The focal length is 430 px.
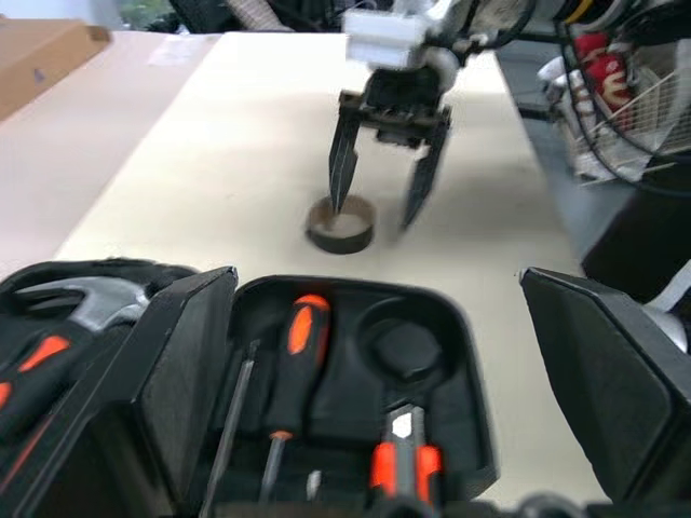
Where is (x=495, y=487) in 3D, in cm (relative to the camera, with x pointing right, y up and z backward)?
(7.0, -10.5, -19.6)

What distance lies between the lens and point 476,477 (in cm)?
17.5

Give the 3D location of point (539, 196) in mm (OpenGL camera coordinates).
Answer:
(161, 53, -351)

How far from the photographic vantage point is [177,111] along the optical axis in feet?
1.524

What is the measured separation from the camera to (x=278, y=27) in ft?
3.794

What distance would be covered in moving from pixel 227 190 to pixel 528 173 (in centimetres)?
26.2

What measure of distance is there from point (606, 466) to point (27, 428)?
0.767 feet

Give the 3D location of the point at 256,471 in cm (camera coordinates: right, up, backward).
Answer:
(-3.9, -9.3, -18.7)

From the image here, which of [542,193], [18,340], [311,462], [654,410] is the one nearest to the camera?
[654,410]

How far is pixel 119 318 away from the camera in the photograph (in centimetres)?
24.0

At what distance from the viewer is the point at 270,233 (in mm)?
321

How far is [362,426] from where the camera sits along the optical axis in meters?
0.198

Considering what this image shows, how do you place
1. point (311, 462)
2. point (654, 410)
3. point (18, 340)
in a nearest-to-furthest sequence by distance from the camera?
point (654, 410) < point (311, 462) < point (18, 340)

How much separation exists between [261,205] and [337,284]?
0.126 m

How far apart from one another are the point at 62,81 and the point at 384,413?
0.579 m

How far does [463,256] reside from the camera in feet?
0.988

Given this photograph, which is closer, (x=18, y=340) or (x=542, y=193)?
(x=18, y=340)

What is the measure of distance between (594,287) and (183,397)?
7.7 cm

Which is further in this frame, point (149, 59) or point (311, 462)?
point (149, 59)

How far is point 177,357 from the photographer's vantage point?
0.069 metres

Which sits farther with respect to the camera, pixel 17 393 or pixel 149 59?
pixel 149 59

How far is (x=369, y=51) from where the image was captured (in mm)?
235

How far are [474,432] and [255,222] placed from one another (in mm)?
217
